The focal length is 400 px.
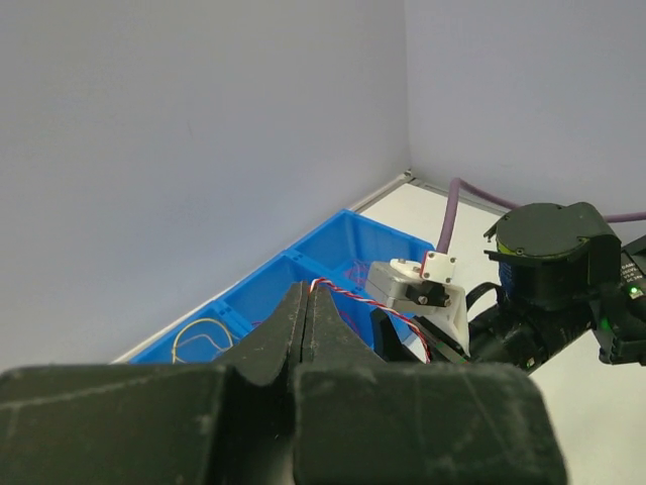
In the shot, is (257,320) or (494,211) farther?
(494,211)

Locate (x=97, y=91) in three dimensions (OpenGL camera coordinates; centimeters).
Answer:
(-31.3, 21.5, -53.6)

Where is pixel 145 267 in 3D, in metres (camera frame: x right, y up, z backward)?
(-0.316, -0.033, -0.691)

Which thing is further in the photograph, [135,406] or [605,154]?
[605,154]

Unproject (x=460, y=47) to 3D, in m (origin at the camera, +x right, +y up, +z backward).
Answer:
(0.273, 0.404, -0.792)

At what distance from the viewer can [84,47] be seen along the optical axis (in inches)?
19.94

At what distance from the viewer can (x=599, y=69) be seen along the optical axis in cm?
63.5

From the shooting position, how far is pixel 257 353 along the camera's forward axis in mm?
83

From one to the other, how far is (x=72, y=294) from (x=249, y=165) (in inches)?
14.53

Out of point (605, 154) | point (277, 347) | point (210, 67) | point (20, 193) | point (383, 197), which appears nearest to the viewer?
point (277, 347)

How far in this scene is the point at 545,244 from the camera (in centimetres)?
25.3

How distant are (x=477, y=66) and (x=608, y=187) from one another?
33.8 centimetres

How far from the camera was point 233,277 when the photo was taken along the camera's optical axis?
830 millimetres

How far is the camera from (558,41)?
657 mm

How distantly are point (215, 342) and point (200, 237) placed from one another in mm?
213

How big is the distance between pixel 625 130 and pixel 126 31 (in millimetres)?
786

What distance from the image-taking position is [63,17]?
18.93 inches

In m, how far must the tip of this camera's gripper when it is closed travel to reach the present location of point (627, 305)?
0.248

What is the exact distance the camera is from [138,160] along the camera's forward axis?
0.609 meters

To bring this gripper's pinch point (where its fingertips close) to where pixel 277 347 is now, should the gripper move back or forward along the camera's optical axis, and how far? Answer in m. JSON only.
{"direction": "back", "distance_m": 0.063}

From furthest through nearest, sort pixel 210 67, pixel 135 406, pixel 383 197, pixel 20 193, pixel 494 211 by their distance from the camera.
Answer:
pixel 383 197
pixel 494 211
pixel 210 67
pixel 20 193
pixel 135 406

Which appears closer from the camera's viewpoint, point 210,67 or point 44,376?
point 44,376

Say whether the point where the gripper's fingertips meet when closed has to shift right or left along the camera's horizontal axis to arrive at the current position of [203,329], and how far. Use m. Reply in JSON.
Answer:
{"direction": "left", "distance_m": 0.183}

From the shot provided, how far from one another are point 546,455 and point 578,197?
0.890m

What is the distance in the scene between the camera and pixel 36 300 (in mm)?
593

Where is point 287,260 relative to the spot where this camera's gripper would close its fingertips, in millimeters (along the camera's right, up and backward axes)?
(-61, -5, -540)

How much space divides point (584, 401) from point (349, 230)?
0.460 metres
